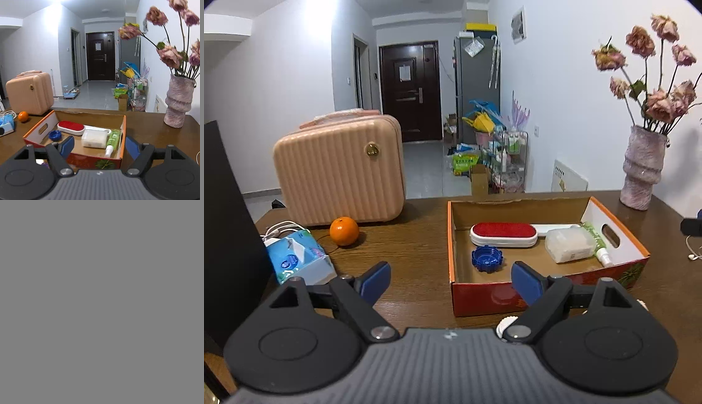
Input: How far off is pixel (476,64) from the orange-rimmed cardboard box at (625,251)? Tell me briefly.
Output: Approximately 291.4 centimeters.
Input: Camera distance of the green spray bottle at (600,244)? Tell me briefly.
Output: About 37.8 centimeters.
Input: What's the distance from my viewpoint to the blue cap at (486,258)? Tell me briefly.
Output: 38.3 centimeters.
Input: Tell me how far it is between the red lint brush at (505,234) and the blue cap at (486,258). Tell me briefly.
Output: Estimated: 7.1 centimeters.
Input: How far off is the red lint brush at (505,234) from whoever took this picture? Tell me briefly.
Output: 42.8 centimeters or so.
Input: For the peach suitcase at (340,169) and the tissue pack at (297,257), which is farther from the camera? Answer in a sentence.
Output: The peach suitcase, it's more distant.
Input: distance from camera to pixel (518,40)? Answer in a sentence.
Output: I'd estimate 178.3 centimeters.
